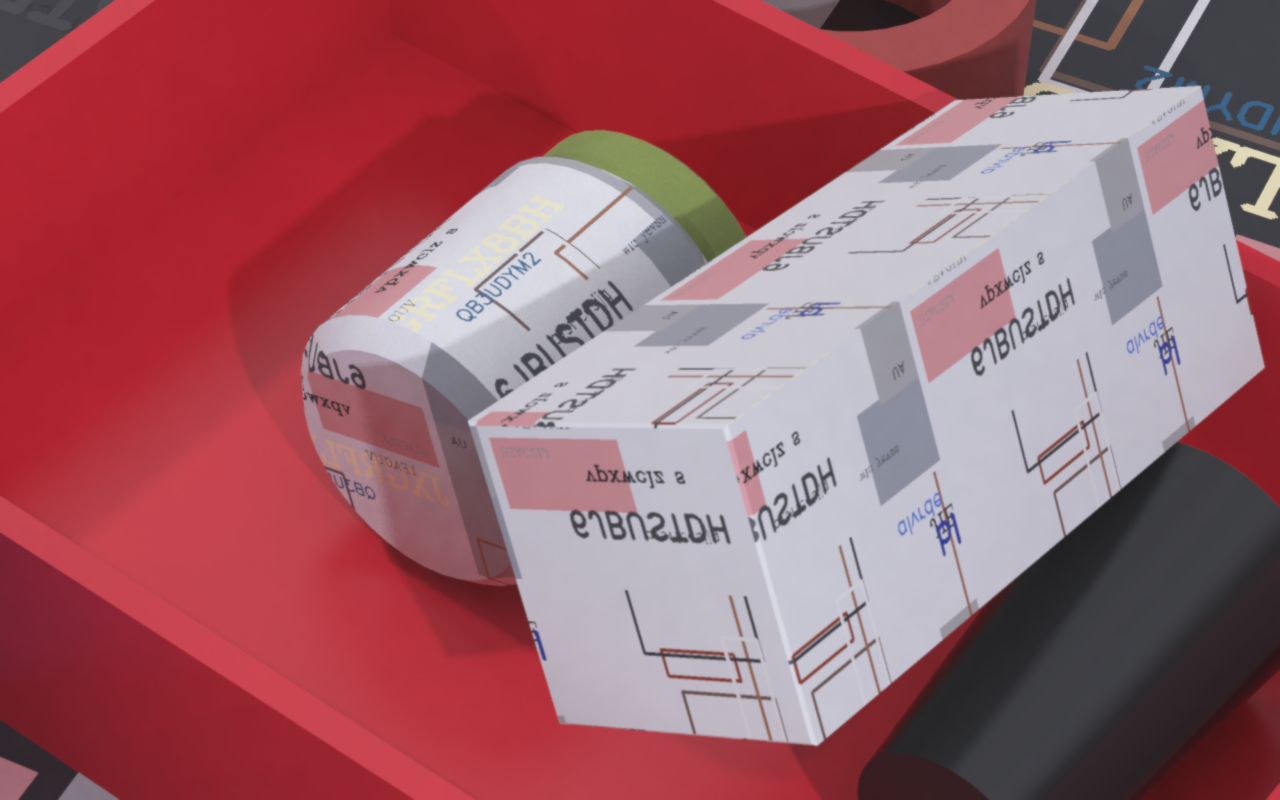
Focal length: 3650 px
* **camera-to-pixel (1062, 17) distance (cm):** 107.6
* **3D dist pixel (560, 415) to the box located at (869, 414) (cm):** 6.5
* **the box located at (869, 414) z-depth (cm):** 76.8
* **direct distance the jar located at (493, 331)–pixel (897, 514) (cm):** 13.1
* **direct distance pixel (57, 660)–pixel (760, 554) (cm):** 19.1
